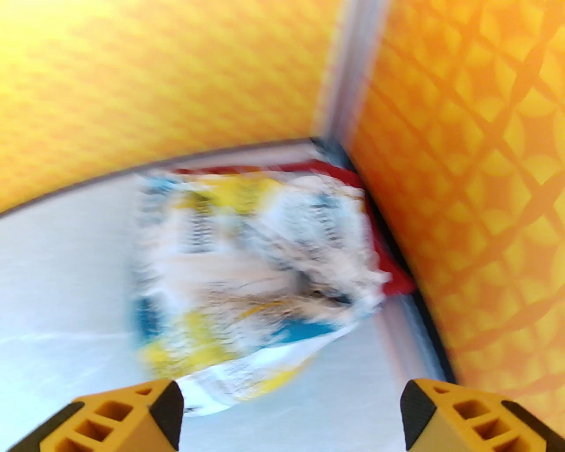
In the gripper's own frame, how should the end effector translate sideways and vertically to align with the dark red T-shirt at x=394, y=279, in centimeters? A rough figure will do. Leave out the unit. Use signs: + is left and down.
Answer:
[-14, 12]
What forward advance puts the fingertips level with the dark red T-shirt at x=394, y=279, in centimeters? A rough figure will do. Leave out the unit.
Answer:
24
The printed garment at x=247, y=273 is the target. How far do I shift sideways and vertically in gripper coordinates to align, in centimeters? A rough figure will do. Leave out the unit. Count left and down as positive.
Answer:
[3, 6]
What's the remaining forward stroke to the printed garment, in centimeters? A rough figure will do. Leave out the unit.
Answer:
16
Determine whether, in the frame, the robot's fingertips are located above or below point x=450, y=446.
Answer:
above
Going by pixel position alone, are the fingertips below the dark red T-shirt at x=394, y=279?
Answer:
yes
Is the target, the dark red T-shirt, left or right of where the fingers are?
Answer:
right
